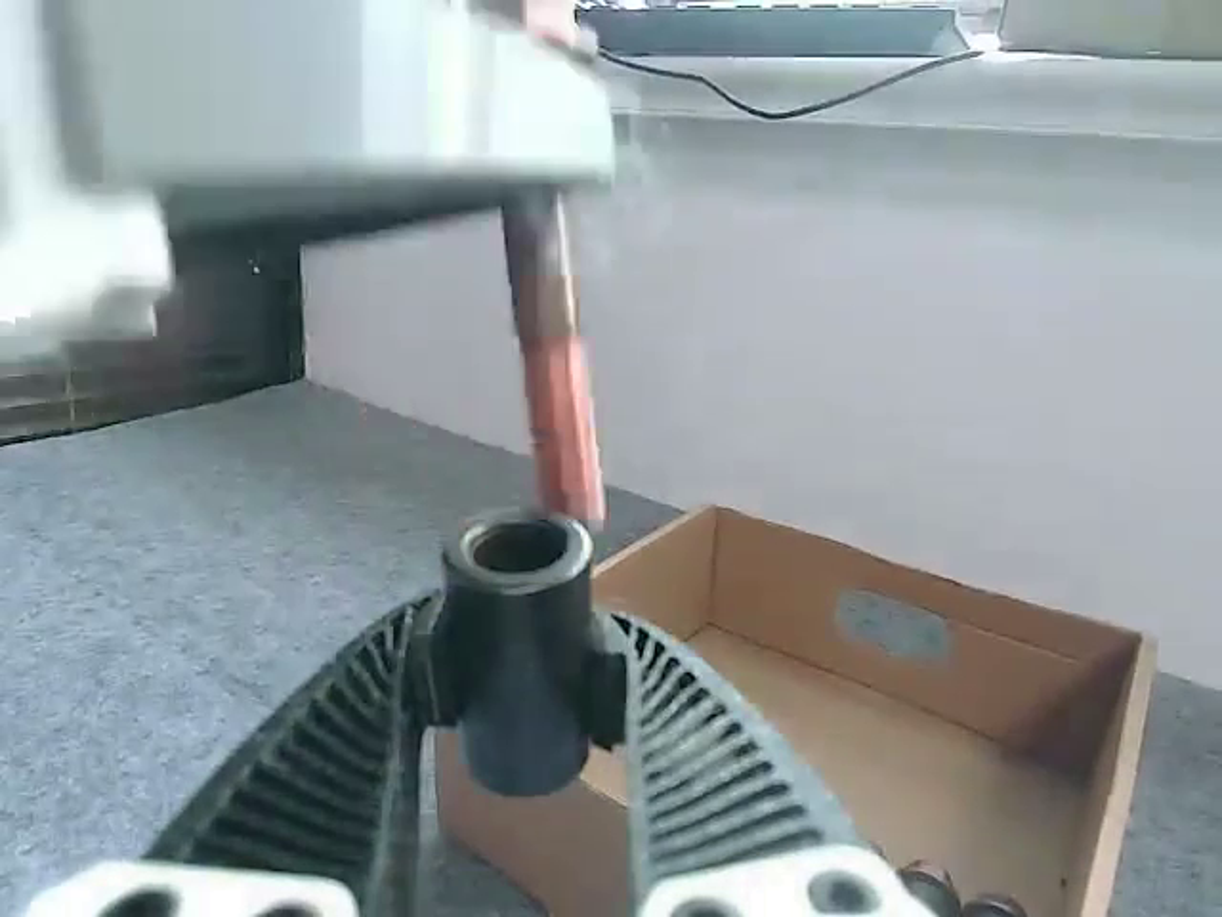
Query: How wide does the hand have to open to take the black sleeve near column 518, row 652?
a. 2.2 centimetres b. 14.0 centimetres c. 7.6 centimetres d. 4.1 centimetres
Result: a
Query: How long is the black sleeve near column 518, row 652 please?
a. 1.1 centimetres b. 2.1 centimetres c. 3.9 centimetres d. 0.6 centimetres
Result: c
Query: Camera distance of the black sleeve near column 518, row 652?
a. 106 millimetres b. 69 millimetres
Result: a
